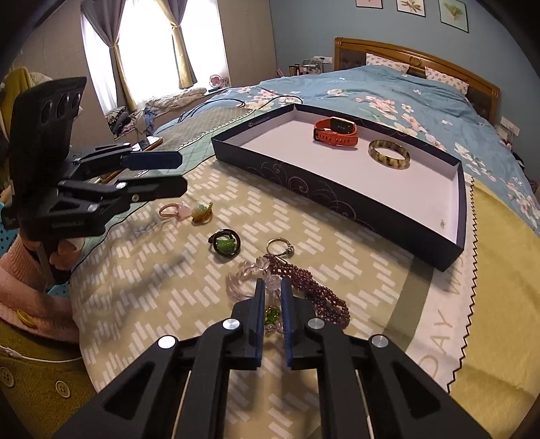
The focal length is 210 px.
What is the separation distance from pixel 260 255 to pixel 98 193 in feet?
0.42

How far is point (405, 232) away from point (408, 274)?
1.30 inches

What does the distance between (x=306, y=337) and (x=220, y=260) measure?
104 millimetres

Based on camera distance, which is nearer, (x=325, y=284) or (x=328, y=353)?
(x=328, y=353)

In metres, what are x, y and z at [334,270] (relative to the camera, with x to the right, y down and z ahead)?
(0.046, 0.027, 0.145)

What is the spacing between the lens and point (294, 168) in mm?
181

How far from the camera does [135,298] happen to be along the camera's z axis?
5.55 inches

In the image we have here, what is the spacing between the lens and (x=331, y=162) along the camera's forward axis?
0.23 meters

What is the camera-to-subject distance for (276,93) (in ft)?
2.91

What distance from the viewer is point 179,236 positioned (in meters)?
0.18

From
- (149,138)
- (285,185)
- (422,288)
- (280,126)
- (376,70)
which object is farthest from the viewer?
(376,70)

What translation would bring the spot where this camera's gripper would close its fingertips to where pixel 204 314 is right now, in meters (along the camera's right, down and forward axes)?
(-0.048, 0.020, 0.003)

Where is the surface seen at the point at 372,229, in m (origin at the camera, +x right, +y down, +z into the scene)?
(0.087, -0.004, 0.163)

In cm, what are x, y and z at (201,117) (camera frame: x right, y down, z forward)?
(-17.0, -28.2, 42.7)

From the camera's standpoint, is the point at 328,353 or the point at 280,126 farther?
the point at 280,126

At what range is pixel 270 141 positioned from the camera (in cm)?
28.4

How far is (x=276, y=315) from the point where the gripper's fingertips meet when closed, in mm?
16

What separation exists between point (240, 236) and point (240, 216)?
0.080 ft

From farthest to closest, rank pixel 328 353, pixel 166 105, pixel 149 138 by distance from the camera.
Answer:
pixel 166 105 → pixel 149 138 → pixel 328 353

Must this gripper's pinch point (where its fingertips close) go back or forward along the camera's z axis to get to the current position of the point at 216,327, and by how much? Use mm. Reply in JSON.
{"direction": "back", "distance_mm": 55}

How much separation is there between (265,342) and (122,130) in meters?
2.21

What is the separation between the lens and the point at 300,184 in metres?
0.19

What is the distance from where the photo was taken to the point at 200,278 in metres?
0.15

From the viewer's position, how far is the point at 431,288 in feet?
0.40

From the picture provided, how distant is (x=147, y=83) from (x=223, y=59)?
91.8 centimetres

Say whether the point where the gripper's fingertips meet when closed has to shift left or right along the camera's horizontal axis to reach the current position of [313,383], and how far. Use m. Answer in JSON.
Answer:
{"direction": "right", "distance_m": 0.024}

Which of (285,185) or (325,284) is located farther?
(285,185)
